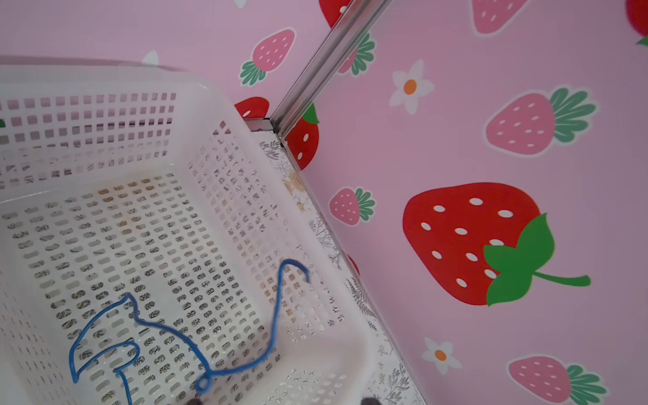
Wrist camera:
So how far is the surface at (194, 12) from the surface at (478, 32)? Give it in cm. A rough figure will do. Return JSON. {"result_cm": 33}
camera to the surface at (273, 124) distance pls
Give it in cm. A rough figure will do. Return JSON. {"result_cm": 59}
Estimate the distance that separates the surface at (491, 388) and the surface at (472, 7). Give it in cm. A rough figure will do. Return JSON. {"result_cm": 49}
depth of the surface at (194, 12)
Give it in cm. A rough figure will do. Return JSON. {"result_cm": 33}
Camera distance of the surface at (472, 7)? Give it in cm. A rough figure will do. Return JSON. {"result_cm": 41}
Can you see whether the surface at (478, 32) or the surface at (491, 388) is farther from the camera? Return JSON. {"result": "surface at (491, 388)"}
